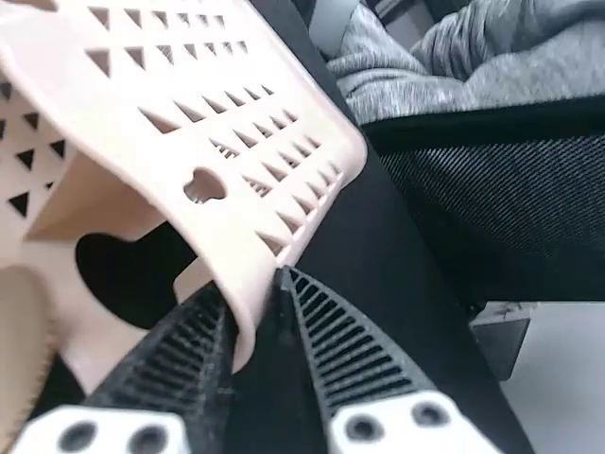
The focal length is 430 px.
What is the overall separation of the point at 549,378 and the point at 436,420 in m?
1.399

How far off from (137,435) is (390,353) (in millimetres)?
53

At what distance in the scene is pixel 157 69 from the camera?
14.4 cm

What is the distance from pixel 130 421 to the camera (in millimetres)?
74

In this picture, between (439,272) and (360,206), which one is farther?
(439,272)

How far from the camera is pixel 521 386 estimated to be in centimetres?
124.8

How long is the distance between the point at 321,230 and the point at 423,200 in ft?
0.427

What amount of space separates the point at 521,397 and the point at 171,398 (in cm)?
138.2

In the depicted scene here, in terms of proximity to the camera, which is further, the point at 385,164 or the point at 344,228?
the point at 385,164

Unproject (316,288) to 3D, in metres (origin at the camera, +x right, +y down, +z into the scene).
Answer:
(0.005, 0.019, 0.121)

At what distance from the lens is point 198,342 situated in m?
0.100

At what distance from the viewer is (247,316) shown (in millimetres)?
114

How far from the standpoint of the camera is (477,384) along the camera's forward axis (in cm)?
36.4

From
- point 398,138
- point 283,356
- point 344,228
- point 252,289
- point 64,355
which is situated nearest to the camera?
point 252,289

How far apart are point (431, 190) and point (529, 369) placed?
1.179m

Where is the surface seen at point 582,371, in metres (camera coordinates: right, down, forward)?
(0.789, 0.416, 1.186)

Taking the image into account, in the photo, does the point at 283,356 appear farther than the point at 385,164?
No

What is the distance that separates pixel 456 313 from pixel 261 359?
0.688ft

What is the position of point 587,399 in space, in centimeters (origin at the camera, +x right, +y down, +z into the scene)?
(74.7, 46.1, 110.2)

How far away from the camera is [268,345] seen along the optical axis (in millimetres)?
246

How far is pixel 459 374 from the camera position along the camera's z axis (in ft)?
1.160

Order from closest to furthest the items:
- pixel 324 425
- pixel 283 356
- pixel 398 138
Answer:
pixel 324 425
pixel 283 356
pixel 398 138

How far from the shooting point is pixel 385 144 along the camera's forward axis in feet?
1.221
